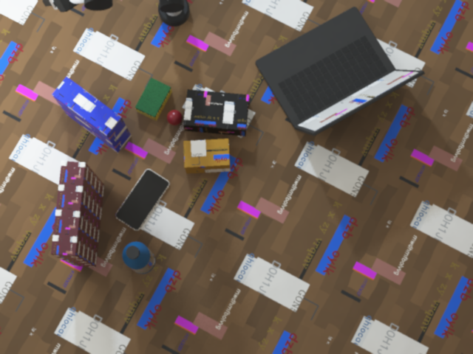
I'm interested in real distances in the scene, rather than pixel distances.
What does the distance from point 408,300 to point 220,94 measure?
69.4 centimetres

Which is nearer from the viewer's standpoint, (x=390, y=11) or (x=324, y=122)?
(x=324, y=122)

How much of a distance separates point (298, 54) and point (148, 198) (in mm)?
538

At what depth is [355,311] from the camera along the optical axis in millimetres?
2211

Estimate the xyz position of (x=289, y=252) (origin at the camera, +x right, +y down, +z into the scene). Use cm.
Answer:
(13.2, 19.0, 224.0)

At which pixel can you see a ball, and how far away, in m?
[174,117], 2.270 m

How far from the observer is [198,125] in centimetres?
224.3

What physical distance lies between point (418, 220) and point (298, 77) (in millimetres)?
478

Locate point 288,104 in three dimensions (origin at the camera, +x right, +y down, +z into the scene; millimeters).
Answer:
(134, -187, 2302)

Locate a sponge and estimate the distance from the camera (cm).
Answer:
(154, 99), 228.0 cm

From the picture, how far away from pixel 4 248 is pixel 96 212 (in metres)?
0.264

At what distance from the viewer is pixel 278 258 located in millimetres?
2238

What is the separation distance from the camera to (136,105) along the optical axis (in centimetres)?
227.7

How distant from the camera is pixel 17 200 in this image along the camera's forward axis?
2.273m

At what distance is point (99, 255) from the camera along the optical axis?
2.244 meters

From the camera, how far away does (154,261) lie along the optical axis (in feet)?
7.303

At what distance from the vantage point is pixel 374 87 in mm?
2241

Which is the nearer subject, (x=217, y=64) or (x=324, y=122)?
(x=324, y=122)
